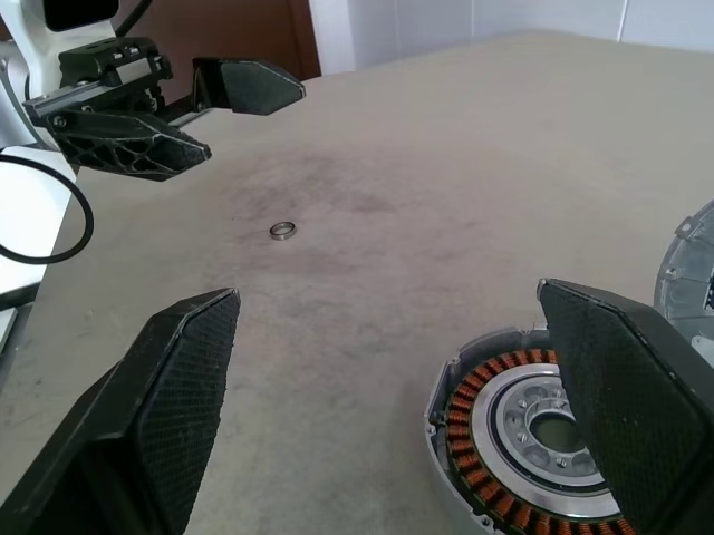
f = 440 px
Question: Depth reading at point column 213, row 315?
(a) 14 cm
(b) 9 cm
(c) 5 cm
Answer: b

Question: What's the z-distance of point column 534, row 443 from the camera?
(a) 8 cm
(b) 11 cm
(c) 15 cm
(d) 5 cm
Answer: c

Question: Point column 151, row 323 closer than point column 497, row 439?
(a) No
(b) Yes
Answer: b

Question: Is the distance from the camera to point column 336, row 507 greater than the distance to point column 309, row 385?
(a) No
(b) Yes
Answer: a

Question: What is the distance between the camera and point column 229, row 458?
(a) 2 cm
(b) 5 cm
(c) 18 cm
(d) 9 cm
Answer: c

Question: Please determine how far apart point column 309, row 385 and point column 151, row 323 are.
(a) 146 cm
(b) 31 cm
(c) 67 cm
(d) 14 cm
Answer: d

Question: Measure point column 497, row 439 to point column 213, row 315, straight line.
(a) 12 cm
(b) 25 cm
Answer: a

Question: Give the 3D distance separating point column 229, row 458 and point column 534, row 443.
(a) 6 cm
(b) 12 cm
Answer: b

